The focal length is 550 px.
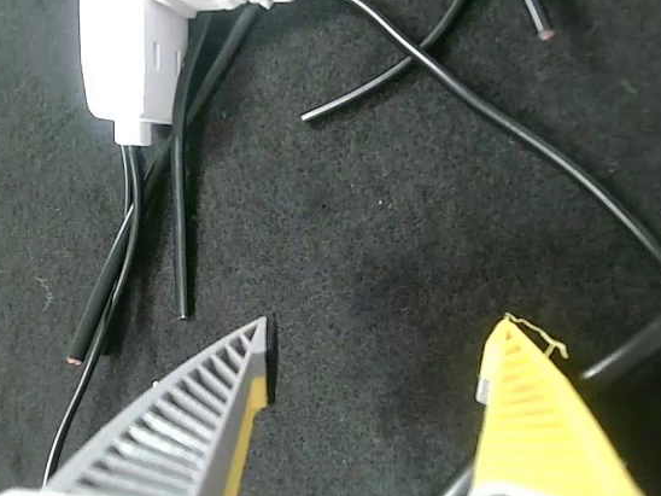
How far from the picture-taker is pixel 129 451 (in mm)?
85

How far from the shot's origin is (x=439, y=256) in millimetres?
140

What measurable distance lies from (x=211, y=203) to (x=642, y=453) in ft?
0.421

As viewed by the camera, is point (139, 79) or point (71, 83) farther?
point (71, 83)

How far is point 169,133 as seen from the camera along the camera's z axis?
7.07 inches

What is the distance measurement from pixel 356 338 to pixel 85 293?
10.2 cm

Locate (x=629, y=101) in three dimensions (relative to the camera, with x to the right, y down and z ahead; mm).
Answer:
(67, -33, 127)

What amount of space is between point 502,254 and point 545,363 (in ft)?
0.122

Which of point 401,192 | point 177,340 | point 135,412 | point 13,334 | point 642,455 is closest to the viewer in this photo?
point 135,412

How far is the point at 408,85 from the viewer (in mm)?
149

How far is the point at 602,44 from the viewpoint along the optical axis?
131mm

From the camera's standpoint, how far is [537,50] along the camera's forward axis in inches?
5.37

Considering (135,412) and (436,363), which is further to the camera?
(436,363)

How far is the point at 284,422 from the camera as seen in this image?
153 millimetres

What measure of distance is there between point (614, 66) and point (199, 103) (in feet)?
0.380

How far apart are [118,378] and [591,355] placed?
5.50 inches

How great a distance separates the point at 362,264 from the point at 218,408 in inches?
2.52

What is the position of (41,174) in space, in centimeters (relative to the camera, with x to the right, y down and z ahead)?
(-11.0, -2.8, 20.4)

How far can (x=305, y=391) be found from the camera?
0.151 meters

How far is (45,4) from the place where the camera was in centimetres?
21.3

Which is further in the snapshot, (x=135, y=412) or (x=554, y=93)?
(x=554, y=93)

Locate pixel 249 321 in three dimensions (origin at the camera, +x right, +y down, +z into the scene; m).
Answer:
(-0.024, 0.022, 0.161)

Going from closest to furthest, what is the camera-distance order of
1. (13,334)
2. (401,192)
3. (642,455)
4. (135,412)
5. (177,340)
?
1. (135,412)
2. (642,455)
3. (401,192)
4. (177,340)
5. (13,334)
